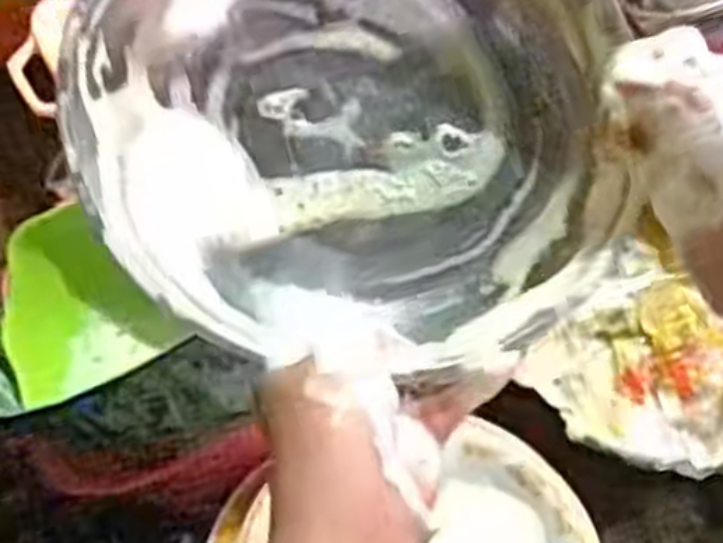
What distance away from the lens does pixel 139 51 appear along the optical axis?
1.639 ft

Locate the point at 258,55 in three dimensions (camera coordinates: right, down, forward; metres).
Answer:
(-0.049, -0.104, 0.524)

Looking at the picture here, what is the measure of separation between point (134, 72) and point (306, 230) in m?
0.104

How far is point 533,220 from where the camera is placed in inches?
20.38

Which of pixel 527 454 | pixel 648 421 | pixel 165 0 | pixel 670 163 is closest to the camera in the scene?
pixel 670 163

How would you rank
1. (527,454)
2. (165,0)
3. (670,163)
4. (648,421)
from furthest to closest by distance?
(648,421) > (527,454) > (165,0) > (670,163)

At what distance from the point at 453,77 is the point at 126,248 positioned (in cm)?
18.3

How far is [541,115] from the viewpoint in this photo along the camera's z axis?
527 mm

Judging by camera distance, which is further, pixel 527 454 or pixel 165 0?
pixel 527 454

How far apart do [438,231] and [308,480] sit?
16.8cm

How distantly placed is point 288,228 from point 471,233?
0.086 meters

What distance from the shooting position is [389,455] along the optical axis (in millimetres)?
402

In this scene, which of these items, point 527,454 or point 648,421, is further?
point 648,421

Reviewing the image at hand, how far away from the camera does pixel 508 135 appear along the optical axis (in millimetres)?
535

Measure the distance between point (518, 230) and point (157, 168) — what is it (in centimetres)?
16.8

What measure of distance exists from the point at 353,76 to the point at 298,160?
5.3 centimetres

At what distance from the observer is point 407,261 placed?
51.3 centimetres

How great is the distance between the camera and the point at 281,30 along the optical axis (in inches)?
20.72

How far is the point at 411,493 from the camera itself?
1.321 ft

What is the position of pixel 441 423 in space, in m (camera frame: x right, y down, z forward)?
(0.033, 0.062, 0.454)

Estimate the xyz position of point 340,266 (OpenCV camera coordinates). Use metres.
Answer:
(-0.009, -0.003, 0.505)

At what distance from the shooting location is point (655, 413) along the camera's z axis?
2.754 feet

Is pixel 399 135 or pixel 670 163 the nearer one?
pixel 670 163
